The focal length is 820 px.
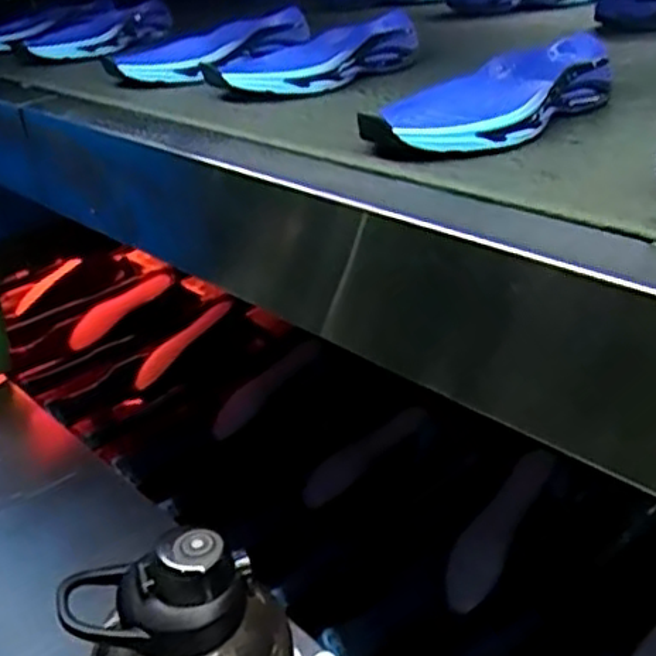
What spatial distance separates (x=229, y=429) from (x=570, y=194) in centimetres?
71.5

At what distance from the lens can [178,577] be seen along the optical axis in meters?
0.483

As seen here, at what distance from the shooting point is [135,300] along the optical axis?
1.365 m

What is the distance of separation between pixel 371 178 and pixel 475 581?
47.6 cm

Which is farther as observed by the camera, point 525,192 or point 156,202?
point 156,202

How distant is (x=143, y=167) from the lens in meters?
0.615

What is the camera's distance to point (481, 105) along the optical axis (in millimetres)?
562

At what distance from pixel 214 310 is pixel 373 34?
616 millimetres

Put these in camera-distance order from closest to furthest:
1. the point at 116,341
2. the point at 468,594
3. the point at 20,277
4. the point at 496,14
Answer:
the point at 468,594, the point at 496,14, the point at 116,341, the point at 20,277

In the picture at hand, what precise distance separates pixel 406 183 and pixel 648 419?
1.712ft

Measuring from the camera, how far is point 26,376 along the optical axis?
1301mm

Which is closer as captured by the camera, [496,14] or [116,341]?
[496,14]

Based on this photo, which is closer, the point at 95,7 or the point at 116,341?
the point at 95,7

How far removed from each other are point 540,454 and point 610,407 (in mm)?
88

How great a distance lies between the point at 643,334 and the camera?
83.4 centimetres

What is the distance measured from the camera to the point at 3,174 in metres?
0.783

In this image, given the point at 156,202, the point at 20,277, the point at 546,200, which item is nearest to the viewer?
the point at 546,200

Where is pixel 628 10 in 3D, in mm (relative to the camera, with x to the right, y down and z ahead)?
(324, -343, 882)

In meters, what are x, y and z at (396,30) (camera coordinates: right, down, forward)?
(0.064, -0.279, 0.765)

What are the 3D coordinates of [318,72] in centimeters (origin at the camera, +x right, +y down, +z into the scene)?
(-0.8, -21.9, 70.0)

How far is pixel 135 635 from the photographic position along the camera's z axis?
0.465 meters

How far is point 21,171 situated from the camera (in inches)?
29.66

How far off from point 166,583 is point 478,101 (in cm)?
37.4
